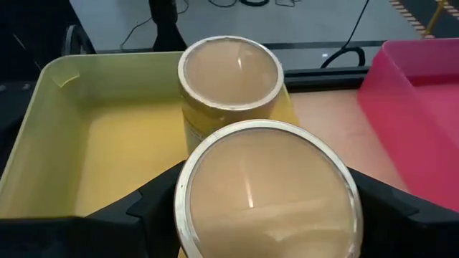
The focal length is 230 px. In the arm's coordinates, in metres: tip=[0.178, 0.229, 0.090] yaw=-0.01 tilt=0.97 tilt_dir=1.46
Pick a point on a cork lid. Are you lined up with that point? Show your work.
Cork lid: pixel (271, 204)
Going straight down, the gripper lands at: (252, 171)
Offset right in the image ≈ 0.000 m
Offset up in the image ≈ -0.023 m
Image right, in the arm's axes = (cos(yaw), sin(yaw)) = (cos(-0.01), sin(-0.01)) = (1.000, -0.010)
Image up, in the arm's axes = (-sin(yaw), cos(yaw)) = (0.010, 1.000)
Move = offset right × image right + offset up × image up = 0.000 × (1.000, -0.010) + (-0.023) × (0.010, 1.000) = (0.000, -0.023) m
Goal = tip + move = (0.178, 0.229) + (0.000, -0.023) = (0.178, 0.206) m
Length of the move = √(0.000² + (-0.023)²) = 0.023 m
Lined up (within 0.02 m)? 0.023 ≥ 0.02, so no
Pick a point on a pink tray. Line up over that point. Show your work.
Pink tray: pixel (409, 92)
Going straight down, the gripper lands at: (252, 171)
Offset right in the image ≈ 0.152 m
Offset up in the image ≈ 0.098 m
Image right, in the arm's axes = (cos(yaw), sin(yaw)) = (cos(-0.01), sin(-0.01)) = (1.000, -0.010)
Image up, in the arm's axes = (-sin(yaw), cos(yaw)) = (0.010, 1.000)
Move = offset right × image right + offset up × image up = 0.152 × (1.000, -0.010) + 0.098 × (0.010, 1.000) = (0.153, 0.096) m
Goal = tip + move = (0.178, 0.229) + (0.153, 0.096) = (0.331, 0.325) m
Length of the move = √(0.153² + 0.096²) = 0.181 m
Lined up before moving (within 0.02 m)? 0.181 ≥ 0.02, so no
